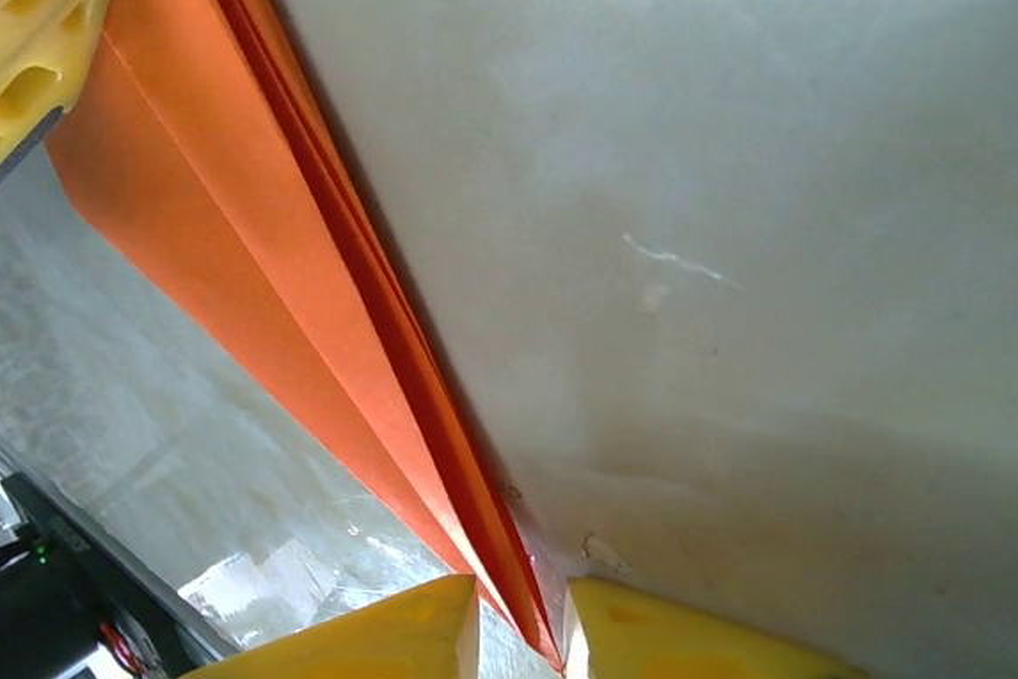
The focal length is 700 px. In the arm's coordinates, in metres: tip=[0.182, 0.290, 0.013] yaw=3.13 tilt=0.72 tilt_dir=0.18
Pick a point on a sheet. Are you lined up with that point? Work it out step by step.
Sheet: at (219, 251)
Going straight down, the gripper lands at: (530, 602)
Offset right in the image: about -0.065 m
Offset up in the image: about 0.032 m
Image right, in the arm's axes = (cos(yaw), sin(yaw)) = (cos(3.13), sin(3.13)) = (-1.000, 0.012)
Image up, in the arm's axes = (-sin(yaw), cos(yaw)) = (-0.012, -1.000)
Move = offset right * image right + offset up * image up = -0.065 * (-1.000, 0.012) + 0.032 * (-0.012, -1.000) = (0.065, -0.033) m
Goal = tip + move = (0.182, 0.290) + (0.065, -0.033) = (0.247, 0.257) m
Distance to move = sqrt(0.065^2 + (-0.033)^2) = 0.073 m
Lined up (within 0.02 m)? 0.073 >= 0.02, so no
